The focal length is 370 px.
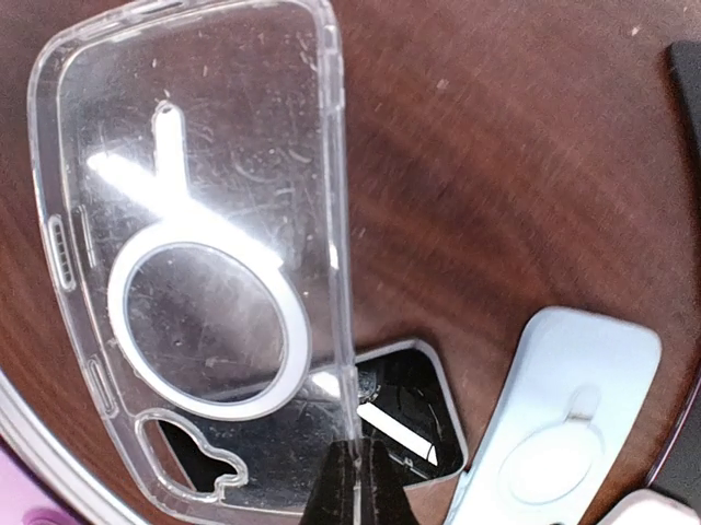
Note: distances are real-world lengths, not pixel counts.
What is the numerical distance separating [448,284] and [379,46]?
0.10 metres

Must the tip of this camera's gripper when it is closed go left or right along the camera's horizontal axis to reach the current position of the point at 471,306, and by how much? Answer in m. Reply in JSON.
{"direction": "right", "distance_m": 0.046}

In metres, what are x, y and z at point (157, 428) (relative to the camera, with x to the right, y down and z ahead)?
(-0.110, 0.093, 0.171)

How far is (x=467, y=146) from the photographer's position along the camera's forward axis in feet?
0.46

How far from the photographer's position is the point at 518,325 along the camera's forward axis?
5.75 inches

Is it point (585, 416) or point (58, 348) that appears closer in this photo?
point (585, 416)

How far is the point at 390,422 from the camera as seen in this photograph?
0.15 m

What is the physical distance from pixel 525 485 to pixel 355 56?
20.9 cm

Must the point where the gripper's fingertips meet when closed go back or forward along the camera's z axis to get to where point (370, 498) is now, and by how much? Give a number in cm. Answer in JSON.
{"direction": "back", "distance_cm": 2.8}

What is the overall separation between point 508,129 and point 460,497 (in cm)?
17.0

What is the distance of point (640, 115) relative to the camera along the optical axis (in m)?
0.13

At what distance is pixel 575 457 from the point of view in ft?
0.45

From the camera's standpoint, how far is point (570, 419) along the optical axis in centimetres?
13.6

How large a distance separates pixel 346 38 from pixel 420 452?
0.601 ft

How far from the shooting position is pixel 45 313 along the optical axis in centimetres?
17.4

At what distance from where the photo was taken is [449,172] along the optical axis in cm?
14.3

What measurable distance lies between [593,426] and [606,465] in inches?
1.19

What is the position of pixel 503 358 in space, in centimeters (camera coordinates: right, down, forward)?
(6.4, 4.2, 14.8)

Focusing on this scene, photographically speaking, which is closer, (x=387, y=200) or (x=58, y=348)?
(x=387, y=200)

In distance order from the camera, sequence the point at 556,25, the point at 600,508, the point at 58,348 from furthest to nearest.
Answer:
the point at 58,348, the point at 600,508, the point at 556,25

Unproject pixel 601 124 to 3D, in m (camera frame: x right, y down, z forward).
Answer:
(0.110, -0.061, 0.133)

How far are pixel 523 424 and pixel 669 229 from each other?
0.382 ft

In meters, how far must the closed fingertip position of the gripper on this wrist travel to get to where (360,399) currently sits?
0.06

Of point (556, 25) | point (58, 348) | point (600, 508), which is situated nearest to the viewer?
point (556, 25)

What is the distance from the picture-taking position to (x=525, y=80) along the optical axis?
0.443 feet

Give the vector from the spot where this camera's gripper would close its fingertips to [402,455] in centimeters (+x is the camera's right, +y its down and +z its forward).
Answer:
(1.9, 3.2, 5.6)
